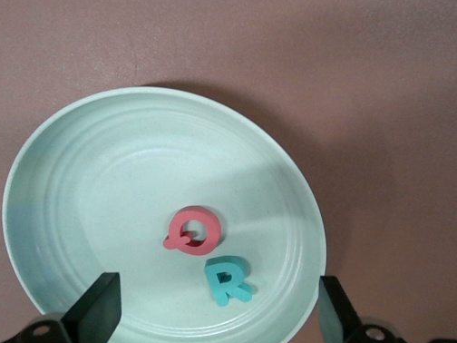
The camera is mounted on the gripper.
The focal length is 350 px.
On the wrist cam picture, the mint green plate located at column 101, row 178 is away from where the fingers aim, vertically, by 5 centimeters up.
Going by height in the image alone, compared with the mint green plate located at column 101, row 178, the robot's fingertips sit lower.
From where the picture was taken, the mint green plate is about 23 centimeters away.
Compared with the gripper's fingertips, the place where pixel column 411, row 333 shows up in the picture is lower.
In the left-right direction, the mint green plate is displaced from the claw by 8 centimeters to the left.
